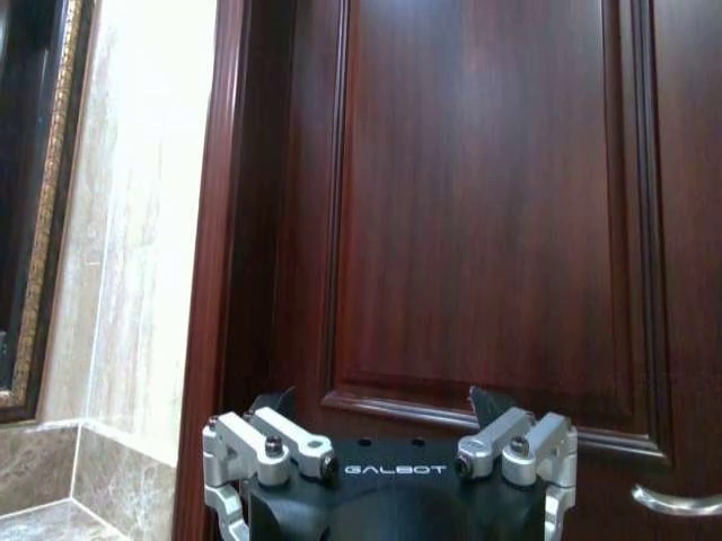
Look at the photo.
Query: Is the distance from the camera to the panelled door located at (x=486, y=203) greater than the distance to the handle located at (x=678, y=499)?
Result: yep
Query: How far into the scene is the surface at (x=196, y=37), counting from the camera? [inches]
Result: 30.6 in
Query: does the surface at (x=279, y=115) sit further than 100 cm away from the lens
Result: nope
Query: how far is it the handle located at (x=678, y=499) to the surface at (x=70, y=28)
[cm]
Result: 113.3 cm
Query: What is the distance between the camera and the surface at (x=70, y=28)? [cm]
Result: 76.3 cm
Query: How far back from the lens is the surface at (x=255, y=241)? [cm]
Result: 64.3 cm
